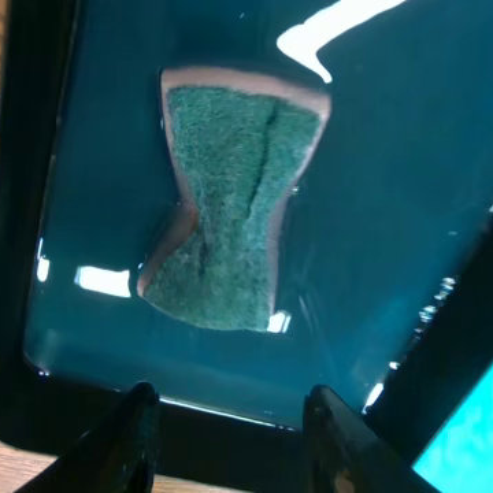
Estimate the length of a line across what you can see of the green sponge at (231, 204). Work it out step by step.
Physical size ≈ 9.5 cm
Opposite edges: (216, 329), (248, 71)
Apparent size = √((248 - 216)² + (329 - 71)²) = 260 px
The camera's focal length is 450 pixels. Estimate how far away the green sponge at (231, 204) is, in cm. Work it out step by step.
Depth = focal length × physical size / apparent size = 450 × 9.5 / 260 = 16.4 cm
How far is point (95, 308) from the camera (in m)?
0.198
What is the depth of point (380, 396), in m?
0.224
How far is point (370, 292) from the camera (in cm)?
19.7
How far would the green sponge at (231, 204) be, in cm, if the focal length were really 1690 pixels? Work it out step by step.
Depth = focal length × physical size / apparent size = 1690 × 9.5 / 260 = 61.8 cm
